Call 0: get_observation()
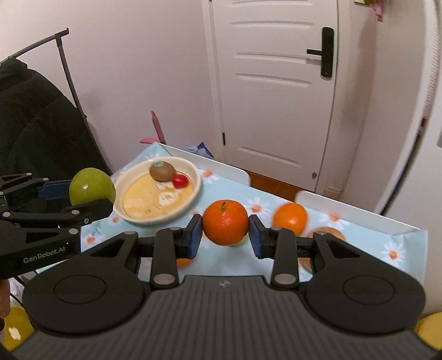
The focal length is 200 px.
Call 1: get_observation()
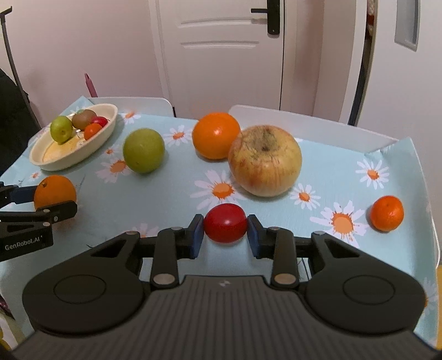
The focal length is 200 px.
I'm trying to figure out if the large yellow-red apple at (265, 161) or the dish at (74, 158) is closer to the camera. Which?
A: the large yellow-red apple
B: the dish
A
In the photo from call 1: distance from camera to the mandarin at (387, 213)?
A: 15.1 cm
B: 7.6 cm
A
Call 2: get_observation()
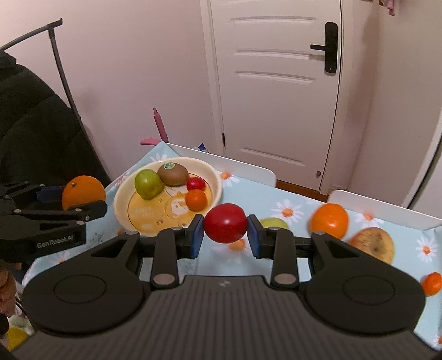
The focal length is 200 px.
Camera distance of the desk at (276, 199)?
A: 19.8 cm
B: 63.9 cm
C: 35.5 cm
C
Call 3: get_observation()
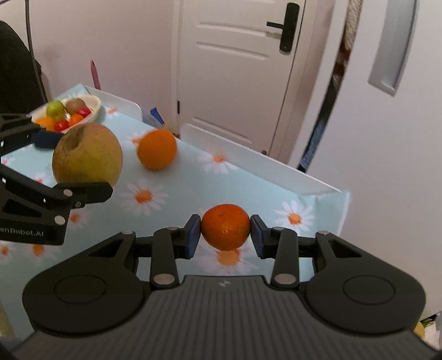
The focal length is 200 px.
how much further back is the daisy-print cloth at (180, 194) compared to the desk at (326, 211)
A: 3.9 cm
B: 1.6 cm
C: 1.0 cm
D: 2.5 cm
A
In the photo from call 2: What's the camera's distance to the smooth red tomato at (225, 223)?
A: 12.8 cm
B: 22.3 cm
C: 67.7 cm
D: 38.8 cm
A
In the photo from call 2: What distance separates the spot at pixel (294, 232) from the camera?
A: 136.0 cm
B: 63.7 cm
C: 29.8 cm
C
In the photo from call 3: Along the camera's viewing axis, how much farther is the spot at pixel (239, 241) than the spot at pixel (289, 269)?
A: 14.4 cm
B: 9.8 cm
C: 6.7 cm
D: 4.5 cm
C
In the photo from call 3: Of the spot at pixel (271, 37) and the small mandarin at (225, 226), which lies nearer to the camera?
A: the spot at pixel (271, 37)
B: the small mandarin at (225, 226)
B
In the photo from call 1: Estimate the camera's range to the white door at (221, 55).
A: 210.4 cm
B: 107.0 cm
B
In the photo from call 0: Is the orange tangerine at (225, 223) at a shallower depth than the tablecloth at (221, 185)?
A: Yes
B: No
A
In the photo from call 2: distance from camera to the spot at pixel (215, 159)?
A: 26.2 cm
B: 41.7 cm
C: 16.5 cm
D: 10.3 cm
B
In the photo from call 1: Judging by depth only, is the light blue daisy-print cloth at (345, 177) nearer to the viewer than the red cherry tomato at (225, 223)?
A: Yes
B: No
B
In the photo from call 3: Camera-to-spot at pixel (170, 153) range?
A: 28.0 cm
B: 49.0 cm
A
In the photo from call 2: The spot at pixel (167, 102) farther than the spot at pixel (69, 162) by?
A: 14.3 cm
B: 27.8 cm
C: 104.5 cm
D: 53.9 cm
D
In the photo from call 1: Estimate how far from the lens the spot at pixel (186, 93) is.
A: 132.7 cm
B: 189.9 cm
A
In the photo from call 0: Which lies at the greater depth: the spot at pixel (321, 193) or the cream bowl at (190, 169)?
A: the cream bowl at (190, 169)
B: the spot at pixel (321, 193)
B
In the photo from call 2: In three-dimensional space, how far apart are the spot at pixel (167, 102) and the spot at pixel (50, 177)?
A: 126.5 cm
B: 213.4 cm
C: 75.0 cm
C
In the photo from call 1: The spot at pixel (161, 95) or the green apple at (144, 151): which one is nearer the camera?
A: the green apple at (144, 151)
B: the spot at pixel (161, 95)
A
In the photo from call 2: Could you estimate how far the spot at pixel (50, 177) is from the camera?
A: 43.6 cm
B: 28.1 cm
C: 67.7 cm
A
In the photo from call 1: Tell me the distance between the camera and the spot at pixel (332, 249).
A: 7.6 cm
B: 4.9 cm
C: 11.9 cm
A
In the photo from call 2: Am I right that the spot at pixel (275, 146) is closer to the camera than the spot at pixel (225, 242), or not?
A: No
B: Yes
A
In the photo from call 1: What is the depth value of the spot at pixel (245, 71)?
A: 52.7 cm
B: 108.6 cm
B
